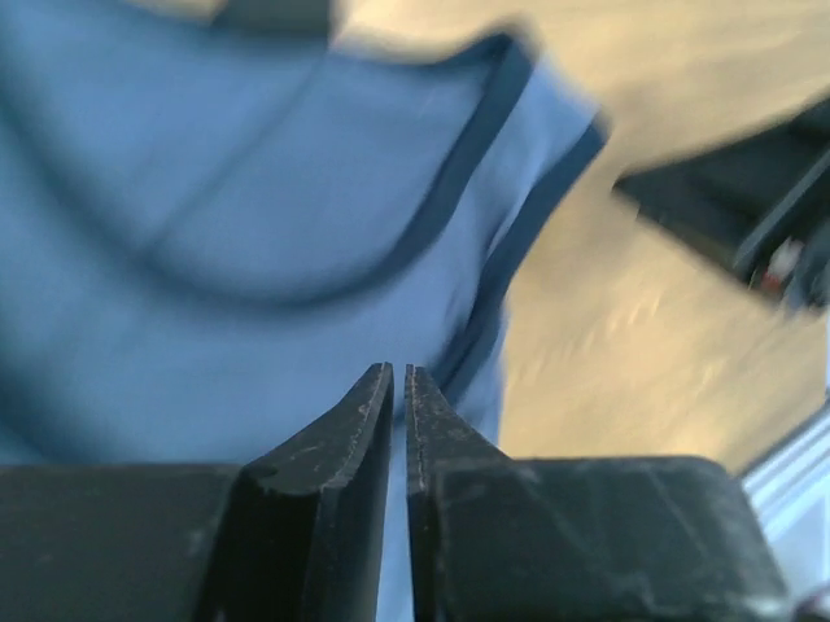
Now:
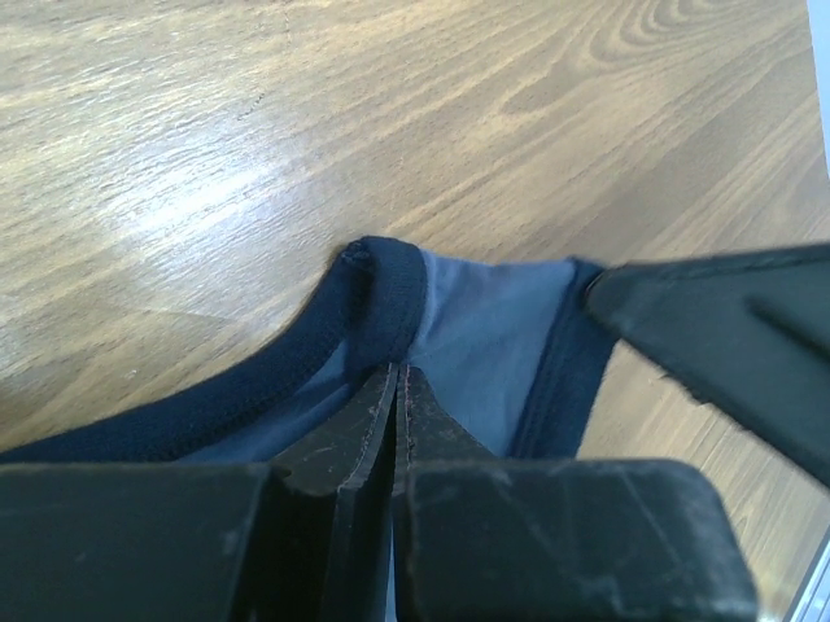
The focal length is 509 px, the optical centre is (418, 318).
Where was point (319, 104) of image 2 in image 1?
out of view
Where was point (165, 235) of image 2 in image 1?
out of view
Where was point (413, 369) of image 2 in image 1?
on the gripper
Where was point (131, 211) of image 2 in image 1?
out of view
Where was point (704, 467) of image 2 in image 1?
[673, 317]
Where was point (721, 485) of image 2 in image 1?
[684, 341]
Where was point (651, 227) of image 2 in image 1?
[666, 117]
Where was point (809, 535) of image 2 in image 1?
[753, 442]
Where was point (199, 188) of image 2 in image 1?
out of view
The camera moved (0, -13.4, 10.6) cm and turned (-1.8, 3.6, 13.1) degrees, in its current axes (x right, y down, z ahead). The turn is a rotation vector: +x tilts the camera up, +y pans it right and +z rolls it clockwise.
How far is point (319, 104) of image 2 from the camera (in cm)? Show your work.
Same point in image 1: out of view, so can't triangulate
Depth ≈ 13.8 cm
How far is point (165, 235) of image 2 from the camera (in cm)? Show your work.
Same point in image 1: out of view, so can't triangulate
Depth ≈ 11.9 cm
